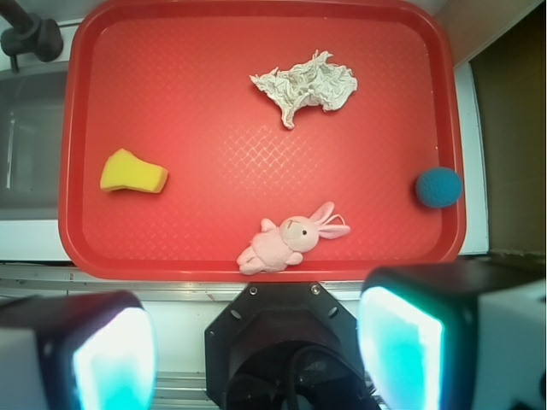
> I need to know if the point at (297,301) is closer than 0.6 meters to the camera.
yes
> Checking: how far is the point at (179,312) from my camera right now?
0.282 meters
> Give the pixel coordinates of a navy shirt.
I can't spot any navy shirt.
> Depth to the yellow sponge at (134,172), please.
0.257 meters
